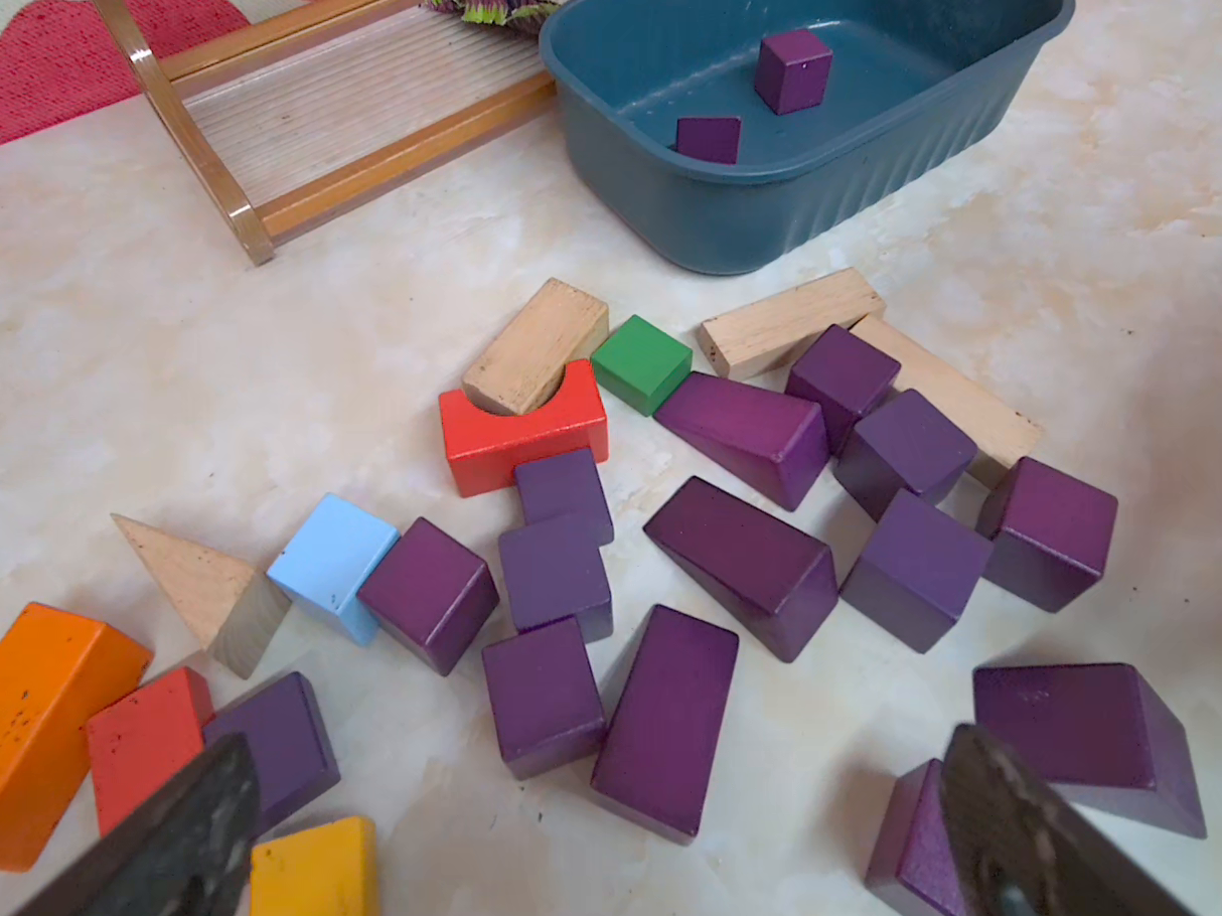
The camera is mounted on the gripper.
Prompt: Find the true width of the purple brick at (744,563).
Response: The width across the purple brick at (744,563) works out to 1.3 in.

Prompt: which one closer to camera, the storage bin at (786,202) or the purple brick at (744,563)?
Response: Of the storage bin at (786,202) and the purple brick at (744,563), the camera is closer to the purple brick.

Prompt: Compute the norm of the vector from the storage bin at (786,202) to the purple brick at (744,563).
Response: The storage bin at (786,202) and the purple brick at (744,563) sit about 5.5 in from each other.

